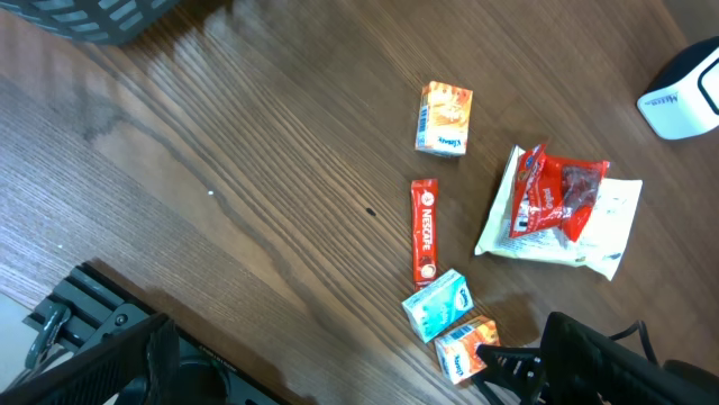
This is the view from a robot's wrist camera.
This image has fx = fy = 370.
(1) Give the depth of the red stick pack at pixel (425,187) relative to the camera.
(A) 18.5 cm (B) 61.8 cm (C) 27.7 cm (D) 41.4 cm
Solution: D
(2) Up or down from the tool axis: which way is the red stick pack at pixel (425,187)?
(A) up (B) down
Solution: B
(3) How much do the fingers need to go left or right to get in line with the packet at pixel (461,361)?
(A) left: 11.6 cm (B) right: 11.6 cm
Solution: B
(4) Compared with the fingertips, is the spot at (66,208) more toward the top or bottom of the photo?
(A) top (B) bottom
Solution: A
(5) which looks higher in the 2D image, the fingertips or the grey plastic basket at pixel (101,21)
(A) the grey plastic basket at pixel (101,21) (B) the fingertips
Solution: A
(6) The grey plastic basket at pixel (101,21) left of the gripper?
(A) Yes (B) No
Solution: A
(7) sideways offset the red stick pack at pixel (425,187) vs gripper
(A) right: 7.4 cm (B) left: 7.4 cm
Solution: A
